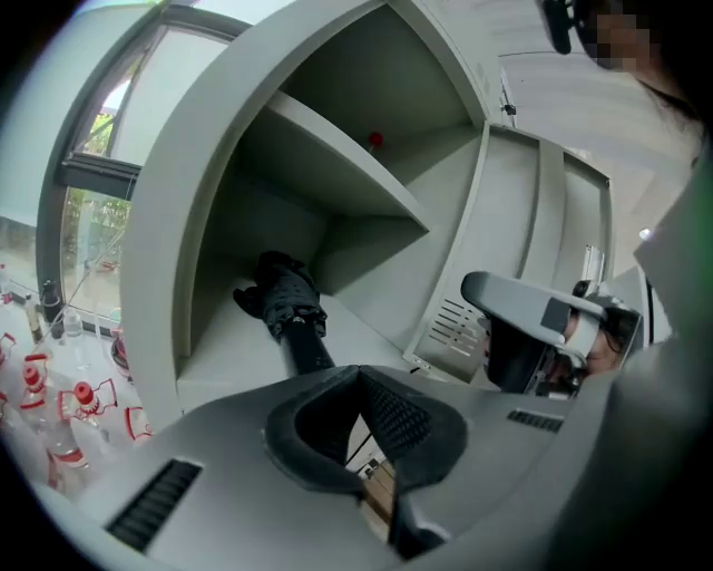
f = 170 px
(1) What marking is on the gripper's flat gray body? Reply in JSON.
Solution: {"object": "gripper body", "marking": "dark ribbed rectangular patches"}
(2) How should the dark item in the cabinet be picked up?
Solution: Grip its straight shaft gently.
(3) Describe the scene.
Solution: A gripper faces a pale open cabinet with angled compartments, and a dark folded umbrella lies in one of them. Clear bottles with red caps stand to the left beside a window. On the right, a person's hand is holding another gray device.
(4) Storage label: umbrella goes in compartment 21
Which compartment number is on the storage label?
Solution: The label says compartment 21.
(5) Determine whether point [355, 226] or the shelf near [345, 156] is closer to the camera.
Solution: the shelf near [345, 156]
